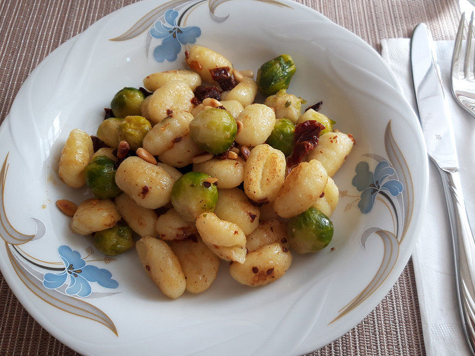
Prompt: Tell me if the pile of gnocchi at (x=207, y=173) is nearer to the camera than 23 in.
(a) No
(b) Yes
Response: (b)

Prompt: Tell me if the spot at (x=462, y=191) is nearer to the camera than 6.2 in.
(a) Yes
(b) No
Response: (b)

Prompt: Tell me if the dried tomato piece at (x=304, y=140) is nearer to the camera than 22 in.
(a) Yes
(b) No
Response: (a)

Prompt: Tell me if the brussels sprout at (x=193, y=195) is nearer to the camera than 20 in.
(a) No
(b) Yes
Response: (b)

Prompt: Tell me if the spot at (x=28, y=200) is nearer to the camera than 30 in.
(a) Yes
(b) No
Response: (a)

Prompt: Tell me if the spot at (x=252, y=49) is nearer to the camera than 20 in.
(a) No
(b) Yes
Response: (b)

